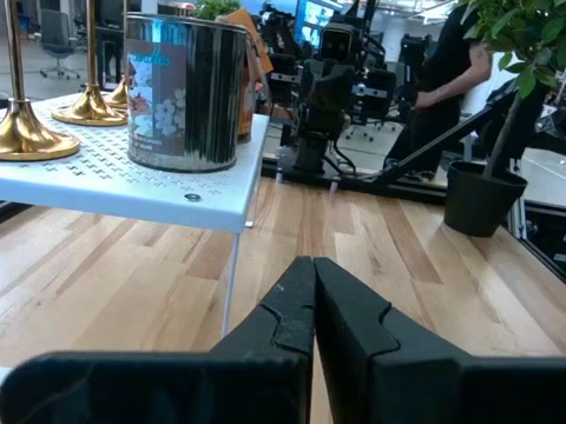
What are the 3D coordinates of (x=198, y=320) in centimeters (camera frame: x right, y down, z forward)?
(-7.4, 9.5, 33.0)

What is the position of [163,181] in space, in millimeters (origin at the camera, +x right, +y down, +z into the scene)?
(-70, -18, 224)

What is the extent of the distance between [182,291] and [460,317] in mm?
280

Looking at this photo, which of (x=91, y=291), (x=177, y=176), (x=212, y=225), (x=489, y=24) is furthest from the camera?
(x=489, y=24)

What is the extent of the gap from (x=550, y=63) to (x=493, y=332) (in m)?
0.393

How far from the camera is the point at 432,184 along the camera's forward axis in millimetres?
737

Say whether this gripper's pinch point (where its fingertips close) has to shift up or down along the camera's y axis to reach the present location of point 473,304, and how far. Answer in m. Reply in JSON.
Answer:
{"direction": "down", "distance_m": 0.080}

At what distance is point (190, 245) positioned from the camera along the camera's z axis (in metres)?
0.441

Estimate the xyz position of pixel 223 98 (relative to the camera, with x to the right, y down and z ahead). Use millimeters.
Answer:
(-37, -71, 239)

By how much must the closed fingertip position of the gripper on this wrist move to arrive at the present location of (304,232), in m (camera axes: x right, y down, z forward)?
(0.020, 0.008, 0.403)

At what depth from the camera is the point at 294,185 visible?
67.0 centimetres

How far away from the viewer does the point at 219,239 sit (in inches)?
18.27

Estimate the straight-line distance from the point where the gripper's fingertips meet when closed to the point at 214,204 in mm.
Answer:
108

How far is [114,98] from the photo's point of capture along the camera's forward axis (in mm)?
370

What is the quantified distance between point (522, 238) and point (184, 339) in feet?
1.773

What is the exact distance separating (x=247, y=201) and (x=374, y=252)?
30.9cm

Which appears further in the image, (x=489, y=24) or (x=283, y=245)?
(x=489, y=24)

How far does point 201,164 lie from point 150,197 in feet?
0.165

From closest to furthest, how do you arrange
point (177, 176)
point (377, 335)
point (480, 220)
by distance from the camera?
point (377, 335)
point (177, 176)
point (480, 220)

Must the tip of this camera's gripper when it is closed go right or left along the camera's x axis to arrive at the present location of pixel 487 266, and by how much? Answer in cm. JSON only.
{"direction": "right", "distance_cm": 25.5}

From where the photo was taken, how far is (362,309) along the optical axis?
0.242ft

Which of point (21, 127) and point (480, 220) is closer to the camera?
point (21, 127)

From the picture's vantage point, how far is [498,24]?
529 mm

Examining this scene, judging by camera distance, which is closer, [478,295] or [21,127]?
[21,127]

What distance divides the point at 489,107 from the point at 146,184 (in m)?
0.638

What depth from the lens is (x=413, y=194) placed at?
2.292 ft

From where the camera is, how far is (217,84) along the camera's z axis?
23.2 cm
